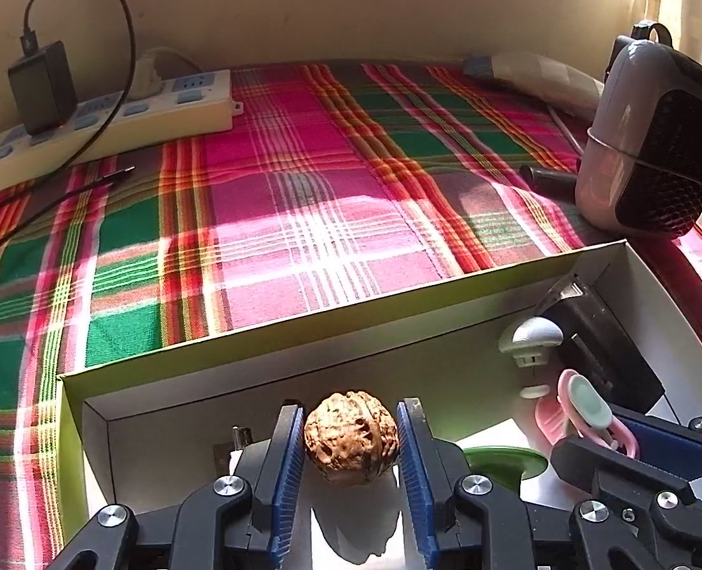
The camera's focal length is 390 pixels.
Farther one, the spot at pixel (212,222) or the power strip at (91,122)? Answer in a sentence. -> The power strip at (91,122) is the more distant one.
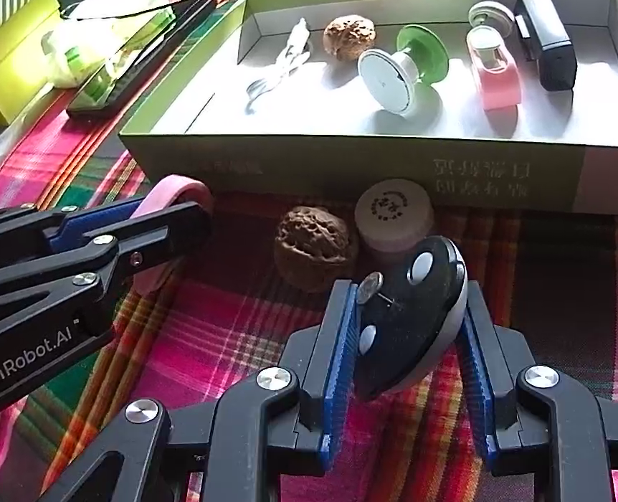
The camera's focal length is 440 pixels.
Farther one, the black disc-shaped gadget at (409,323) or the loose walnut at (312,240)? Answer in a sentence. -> The loose walnut is the more distant one.
